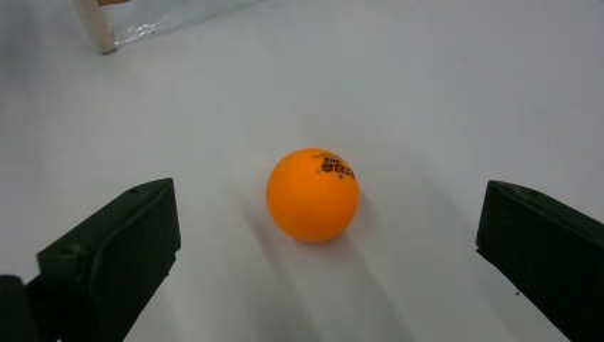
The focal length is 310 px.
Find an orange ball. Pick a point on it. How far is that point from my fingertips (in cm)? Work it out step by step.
Where the fingertips would meet: at (326, 188), depth ≈ 11.2 cm
Orange ball: at (311, 185), depth ≈ 11.8 cm
Ahead = object depth - fingertip depth = 11.8 - 11.2 = 0.6 cm
Right of the fingertips ≈ -0.5 cm
Down from the fingertips ≈ -0.1 cm
Straight-line distance = √(ahead² + right² + down²) = √(0.6² + (-0.5)² + (-0.1)²) = 0.8 cm
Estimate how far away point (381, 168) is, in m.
0.17
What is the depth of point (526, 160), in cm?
17.0
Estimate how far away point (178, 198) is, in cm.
15.3
